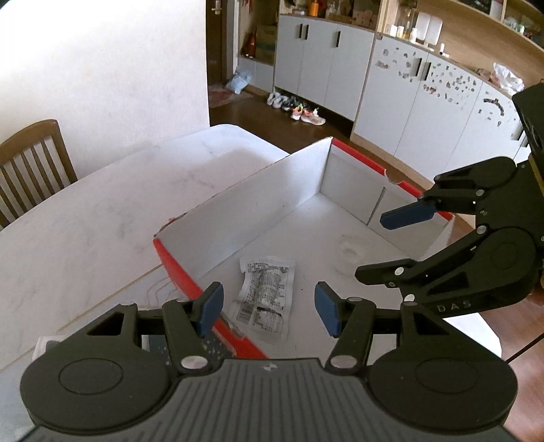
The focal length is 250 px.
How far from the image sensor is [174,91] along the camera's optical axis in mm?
993

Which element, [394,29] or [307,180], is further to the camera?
[394,29]

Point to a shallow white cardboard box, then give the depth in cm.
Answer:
(292, 184), 35.4 cm

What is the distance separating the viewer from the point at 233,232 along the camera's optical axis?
31.1 cm

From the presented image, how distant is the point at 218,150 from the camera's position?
0.50 metres

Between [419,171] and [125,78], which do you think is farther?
[419,171]

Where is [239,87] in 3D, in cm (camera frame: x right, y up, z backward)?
(-33.0, 153.6, -247.8)

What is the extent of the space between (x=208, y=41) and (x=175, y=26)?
6.364 ft

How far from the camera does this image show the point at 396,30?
48.73 inches

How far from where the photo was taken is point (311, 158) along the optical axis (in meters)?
0.35

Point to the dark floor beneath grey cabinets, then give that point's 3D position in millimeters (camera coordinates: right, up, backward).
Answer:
(272,125), at (18, 873, -2055)

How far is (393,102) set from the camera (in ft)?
4.93

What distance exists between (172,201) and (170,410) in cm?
39.4

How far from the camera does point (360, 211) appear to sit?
1.252 feet

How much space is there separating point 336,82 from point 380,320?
210.5 centimetres

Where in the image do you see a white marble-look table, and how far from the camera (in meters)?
(102,211), 0.372 meters

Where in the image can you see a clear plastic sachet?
[264,299]

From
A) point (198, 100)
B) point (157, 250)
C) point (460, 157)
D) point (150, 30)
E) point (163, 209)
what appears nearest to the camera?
point (157, 250)

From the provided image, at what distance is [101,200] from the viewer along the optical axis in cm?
38.8

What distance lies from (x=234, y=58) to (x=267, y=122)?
106.9cm

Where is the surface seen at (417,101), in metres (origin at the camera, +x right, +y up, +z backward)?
(0.995, 0.858, -1.364)
